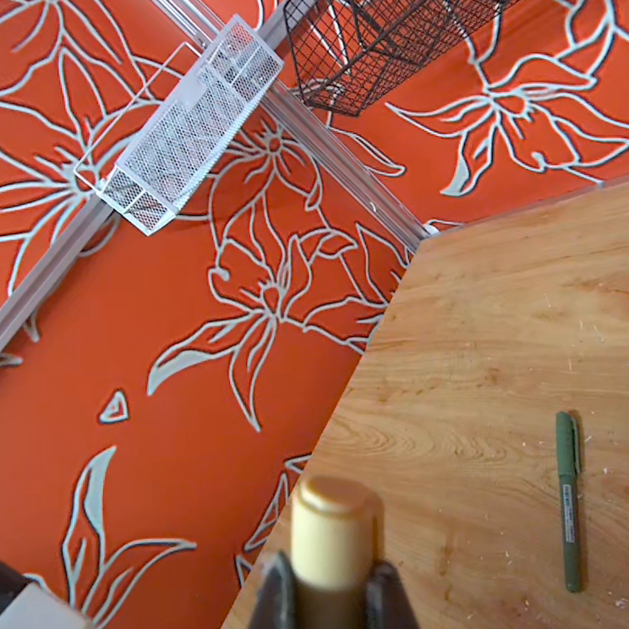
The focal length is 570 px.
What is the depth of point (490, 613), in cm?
44.6
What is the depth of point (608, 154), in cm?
66.4
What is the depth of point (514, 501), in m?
0.492
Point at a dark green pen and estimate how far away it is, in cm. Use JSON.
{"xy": [567, 440], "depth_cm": 47.5}
